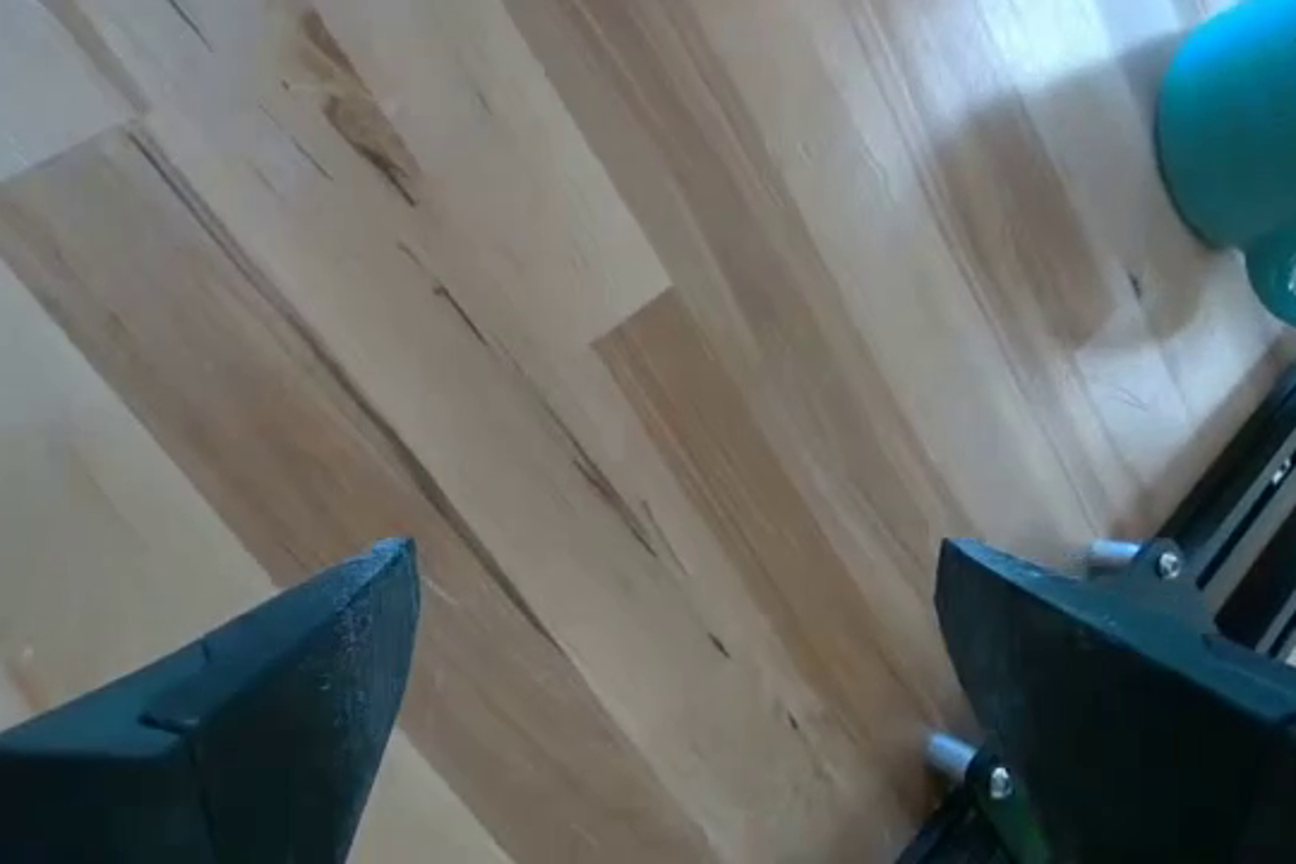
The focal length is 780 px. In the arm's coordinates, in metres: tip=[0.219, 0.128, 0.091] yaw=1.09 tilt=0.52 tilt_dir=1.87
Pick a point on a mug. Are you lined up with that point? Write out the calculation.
Mug: at (1266, 82)
Where the gripper would land: (506, 504)
Error right in the image ≈ 0.270 m
Error up in the image ≈ 0.146 m
Image right, in the arm's axes = (cos(yaw), sin(yaw)) = (cos(1.09), sin(1.09)) = (0.462, 0.887)
Image up, in the arm's axes = (-sin(yaw), cos(yaw)) = (-0.887, 0.462)
Move = error right × image right + error up × image up = 0.270 × (0.462, 0.887) + 0.146 × (-0.887, 0.462) = (-0.005, 0.307) m
Target = tip + move = (0.219, 0.128) + (-0.005, 0.307) = (0.214, 0.435) m
Length of the move = √((-0.005)² + 0.307²) = 0.307 m
Lined up (within 0.02 m)? 0.307 ≥ 0.02, so no
